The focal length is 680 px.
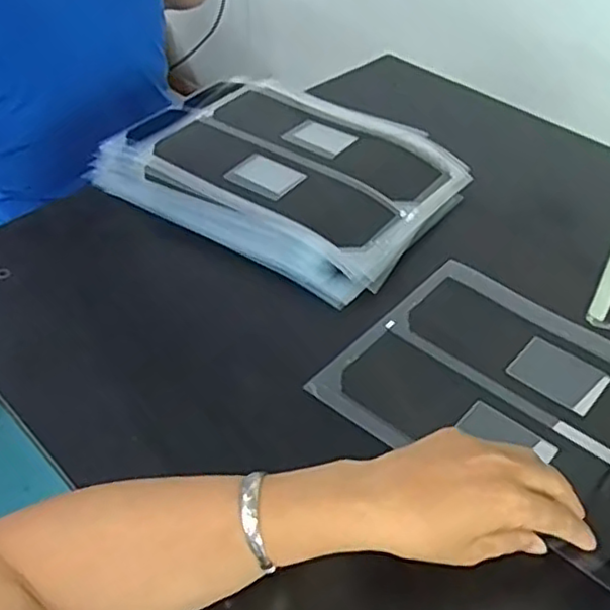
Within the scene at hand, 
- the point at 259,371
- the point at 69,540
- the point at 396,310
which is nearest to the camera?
the point at 69,540

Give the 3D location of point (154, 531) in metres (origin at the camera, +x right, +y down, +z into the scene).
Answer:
(-0.085, 0.128, 0.383)

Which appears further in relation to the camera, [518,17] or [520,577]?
[518,17]

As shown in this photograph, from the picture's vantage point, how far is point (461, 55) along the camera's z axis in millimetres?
1470

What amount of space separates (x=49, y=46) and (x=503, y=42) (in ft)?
2.986

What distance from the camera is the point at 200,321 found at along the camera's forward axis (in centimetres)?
56.4

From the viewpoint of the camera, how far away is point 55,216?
0.654 m

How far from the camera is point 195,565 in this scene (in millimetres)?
377

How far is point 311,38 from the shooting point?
153.3 centimetres

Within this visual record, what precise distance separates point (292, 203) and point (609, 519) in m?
0.381

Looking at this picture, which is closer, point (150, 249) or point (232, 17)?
point (150, 249)

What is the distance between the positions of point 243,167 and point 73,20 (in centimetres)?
45.5

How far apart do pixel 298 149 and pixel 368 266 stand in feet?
0.560

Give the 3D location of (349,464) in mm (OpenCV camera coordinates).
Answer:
(27, 97, 414)

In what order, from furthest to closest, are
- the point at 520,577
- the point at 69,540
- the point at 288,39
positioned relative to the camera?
the point at 288,39 → the point at 520,577 → the point at 69,540

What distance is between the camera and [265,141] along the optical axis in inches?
27.76

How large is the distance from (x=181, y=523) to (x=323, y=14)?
1.350 m

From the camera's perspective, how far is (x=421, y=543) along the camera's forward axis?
1.260 feet

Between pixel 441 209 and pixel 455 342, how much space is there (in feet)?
0.557

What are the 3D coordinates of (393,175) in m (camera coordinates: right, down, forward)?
(0.088, -0.129, 0.681)

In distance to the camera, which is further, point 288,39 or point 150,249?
point 288,39

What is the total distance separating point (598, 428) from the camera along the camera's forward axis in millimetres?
508

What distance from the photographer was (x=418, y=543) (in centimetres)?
38.4
